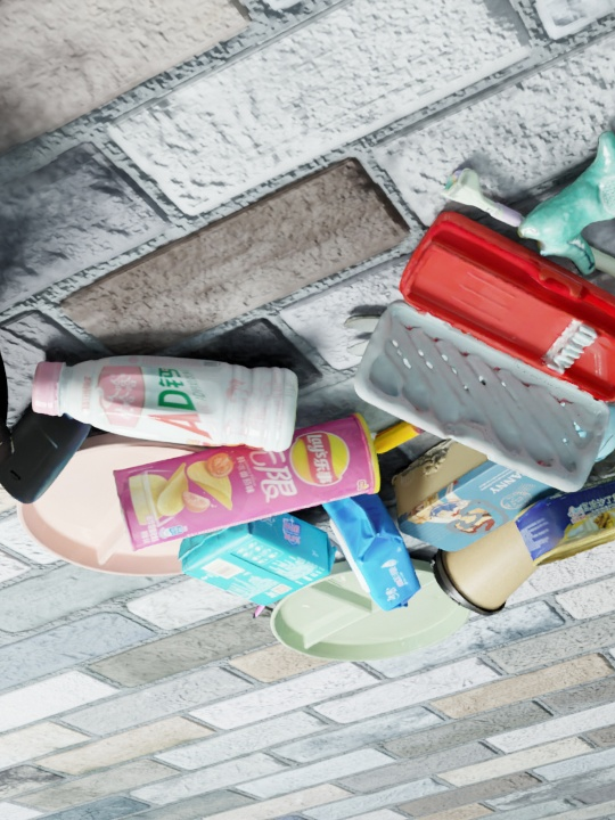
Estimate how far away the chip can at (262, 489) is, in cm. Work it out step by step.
Opposite edges: (122, 511), (375, 451)
Real size across the view ≈ 21.7 cm
Size in pixels = sqrt((375 - 122)^2 + (511 - 451)^2) = 260 px
Focal length ≈ 1050 px
Distance from the camera = focal length * real size / size in pixels = 1050 * 21.7 / 260 = 87.6 cm
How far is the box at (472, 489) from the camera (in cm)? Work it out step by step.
Opposite edges: (393, 480), (552, 488)
Real size across the view ≈ 14.7 cm
Size in pixels = sqrt((552 - 393)^2 + (488 - 480)^2) = 159 px
Distance from the camera = focal length * real size / size in pixels = 1050 * 14.7 / 159 = 97.1 cm
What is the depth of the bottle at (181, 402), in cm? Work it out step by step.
Opposite edges: (33, 387), (296, 412)
Real size across the view ≈ 20.7 cm
Size in pixels = sqrt((296 - 33)^2 + (412 - 387)^2) = 264 px
Distance from the camera = focal length * real size / size in pixels = 1050 * 20.7 / 264 = 82.3 cm
